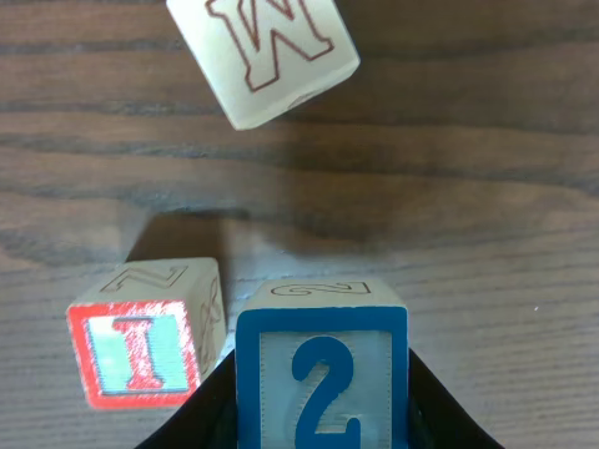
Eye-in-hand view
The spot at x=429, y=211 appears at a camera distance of 120 mm.
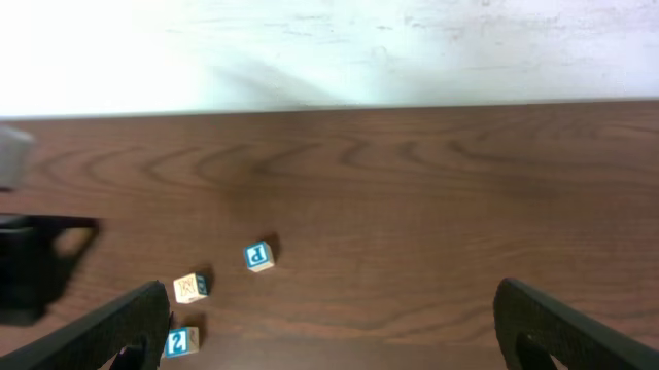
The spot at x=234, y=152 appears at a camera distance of 550 mm.
